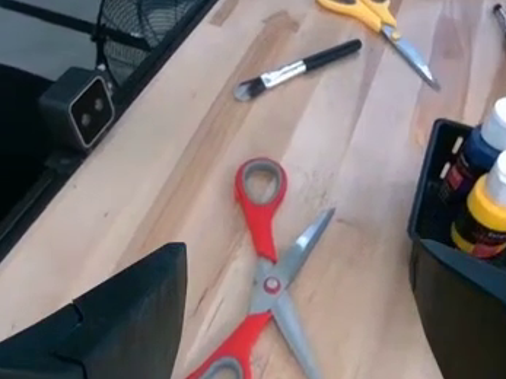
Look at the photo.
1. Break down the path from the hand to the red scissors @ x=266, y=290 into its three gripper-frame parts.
0.010 metres left; 0.113 metres down; 0.166 metres forward.
